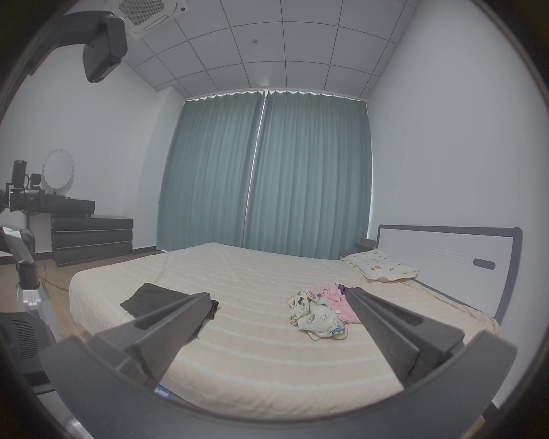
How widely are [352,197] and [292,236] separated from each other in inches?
38.66

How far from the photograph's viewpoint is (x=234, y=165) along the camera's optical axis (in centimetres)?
204.1

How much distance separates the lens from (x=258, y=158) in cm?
200.1

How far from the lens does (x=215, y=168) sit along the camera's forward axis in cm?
207.5

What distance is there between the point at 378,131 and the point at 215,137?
2.404 metres

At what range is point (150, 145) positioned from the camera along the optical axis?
1.749m

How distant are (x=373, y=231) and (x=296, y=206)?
3.491ft

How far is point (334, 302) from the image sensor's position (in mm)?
535

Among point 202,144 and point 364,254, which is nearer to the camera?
point 364,254

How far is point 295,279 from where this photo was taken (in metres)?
0.917

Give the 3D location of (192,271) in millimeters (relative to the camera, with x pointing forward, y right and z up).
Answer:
(785, -488, -309)

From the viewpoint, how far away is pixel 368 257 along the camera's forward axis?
4.247 feet

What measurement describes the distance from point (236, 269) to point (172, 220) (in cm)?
188.2

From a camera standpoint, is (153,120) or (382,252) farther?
(153,120)

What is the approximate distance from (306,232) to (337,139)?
1.407m

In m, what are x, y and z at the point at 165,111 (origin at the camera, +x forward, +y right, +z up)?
(1.802, -1.853, 1.850)

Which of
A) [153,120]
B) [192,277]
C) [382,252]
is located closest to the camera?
[192,277]

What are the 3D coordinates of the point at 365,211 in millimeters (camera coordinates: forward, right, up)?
(1853, 1257, 121)

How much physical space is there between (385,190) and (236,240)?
2.029 m

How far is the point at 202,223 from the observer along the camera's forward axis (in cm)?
210.3

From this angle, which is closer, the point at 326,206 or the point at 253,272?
the point at 253,272

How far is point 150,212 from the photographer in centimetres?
198.9

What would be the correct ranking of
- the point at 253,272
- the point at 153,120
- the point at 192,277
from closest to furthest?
the point at 192,277 → the point at 253,272 → the point at 153,120
